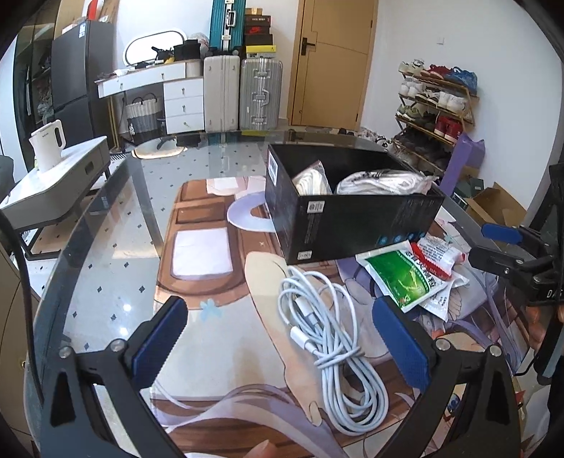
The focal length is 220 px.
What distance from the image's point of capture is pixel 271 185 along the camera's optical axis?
9.39 inches

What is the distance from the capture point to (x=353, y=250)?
8.22 inches

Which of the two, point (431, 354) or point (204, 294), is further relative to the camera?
point (204, 294)

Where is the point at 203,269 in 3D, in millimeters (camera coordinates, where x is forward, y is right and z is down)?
(187, -70, 36)

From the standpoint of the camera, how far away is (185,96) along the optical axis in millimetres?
1462

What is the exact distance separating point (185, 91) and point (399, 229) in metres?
1.899

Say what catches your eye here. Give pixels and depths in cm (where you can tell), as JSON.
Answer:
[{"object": "coiled white cable", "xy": [329, 332]}, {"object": "counter", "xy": [113, 224], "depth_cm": 22.3}, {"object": "black box", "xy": [354, 224], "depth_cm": 18.4}]

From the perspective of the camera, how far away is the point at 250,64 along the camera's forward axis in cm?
139.6

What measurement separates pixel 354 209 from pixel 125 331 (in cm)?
21.1

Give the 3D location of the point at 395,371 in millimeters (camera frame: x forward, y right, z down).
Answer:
(125, 85, 106)

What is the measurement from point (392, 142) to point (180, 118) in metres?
1.882

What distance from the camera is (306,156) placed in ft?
0.838

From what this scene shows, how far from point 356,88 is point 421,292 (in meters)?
2.692

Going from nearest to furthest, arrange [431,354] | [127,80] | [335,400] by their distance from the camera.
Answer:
[431,354], [335,400], [127,80]

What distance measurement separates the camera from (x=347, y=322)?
0.521 ft

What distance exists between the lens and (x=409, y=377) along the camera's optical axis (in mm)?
59

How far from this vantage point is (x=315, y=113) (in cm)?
227.0

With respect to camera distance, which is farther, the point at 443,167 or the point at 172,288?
the point at 443,167
